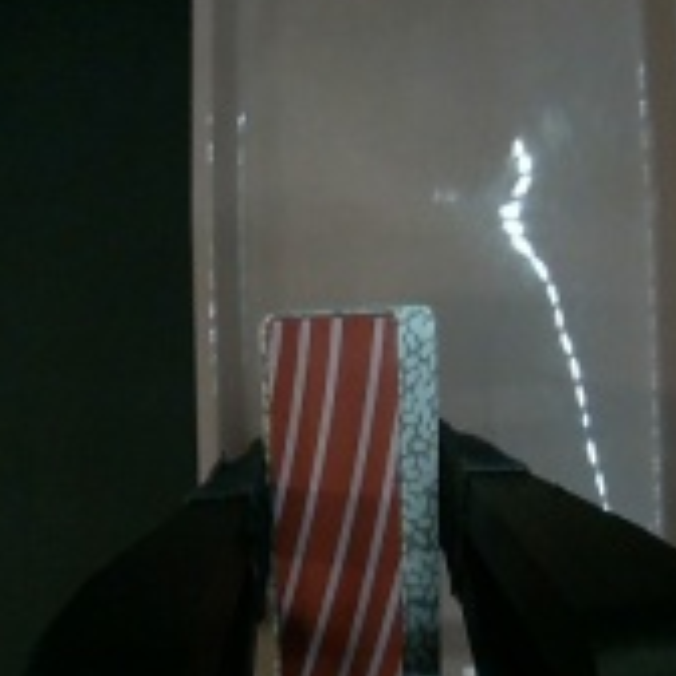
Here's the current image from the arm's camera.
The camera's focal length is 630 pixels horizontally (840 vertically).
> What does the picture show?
A gripper holds a red, white-striped item in front of a shiny greyish surface in dim light.
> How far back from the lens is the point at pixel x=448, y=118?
20.5 cm
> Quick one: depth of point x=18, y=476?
20.9 cm
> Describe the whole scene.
Two dark gripper fingers hold a red block-like item with white stripes and a pale, crackle-patterned side. Behind it is a shiny greyish surface with bright, broken reflections. The left side of the view is very dark.
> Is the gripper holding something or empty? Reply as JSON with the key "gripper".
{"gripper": "holding something"}
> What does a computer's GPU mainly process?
Graphics
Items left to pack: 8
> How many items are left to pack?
8 items
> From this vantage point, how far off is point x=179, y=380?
20.9 cm
